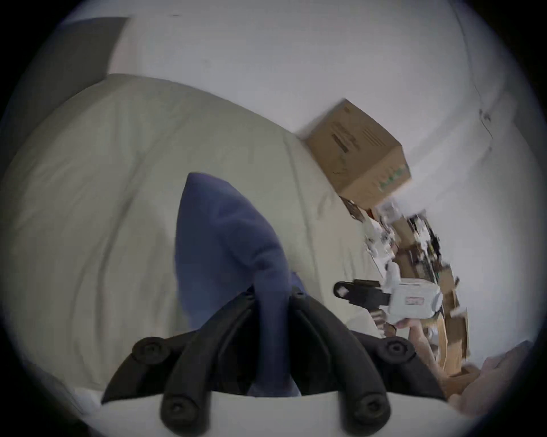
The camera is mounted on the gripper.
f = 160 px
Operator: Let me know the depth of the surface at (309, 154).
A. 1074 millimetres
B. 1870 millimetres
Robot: A.
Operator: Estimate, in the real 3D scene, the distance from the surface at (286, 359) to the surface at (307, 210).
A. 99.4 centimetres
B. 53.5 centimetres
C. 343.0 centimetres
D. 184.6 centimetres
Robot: B.
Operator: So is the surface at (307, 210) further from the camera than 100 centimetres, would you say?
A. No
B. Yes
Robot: A.
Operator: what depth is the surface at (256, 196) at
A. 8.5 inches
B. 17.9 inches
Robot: B.
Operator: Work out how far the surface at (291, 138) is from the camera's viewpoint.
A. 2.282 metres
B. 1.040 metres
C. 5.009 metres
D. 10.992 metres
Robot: B.
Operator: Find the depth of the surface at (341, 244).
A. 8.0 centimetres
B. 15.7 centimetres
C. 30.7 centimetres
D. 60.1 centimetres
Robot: D.
